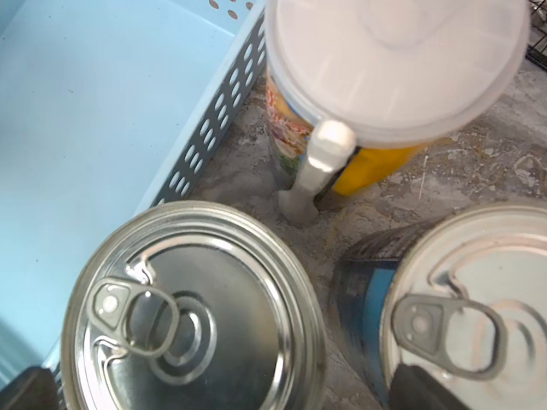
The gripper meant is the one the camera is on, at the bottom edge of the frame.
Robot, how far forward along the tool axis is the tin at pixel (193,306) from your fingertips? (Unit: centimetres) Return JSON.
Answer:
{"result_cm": 2.1}
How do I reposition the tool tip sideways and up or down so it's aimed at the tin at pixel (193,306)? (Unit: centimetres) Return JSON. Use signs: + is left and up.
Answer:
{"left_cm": 1.2, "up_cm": 0.5}
